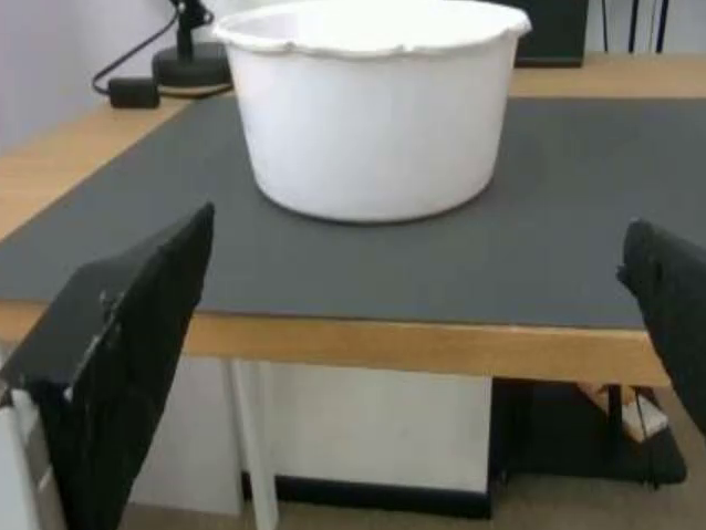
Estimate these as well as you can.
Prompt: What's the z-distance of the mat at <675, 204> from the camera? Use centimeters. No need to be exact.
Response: I'd say 38 centimeters.

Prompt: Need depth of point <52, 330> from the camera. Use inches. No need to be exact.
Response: Somewhere near 4 inches.

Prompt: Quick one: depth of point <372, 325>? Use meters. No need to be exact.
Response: I'd say 0.30 meters.

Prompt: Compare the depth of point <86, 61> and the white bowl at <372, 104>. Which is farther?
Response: I think point <86, 61>.

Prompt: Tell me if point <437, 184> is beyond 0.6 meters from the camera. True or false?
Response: False

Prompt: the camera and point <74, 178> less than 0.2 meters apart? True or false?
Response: False

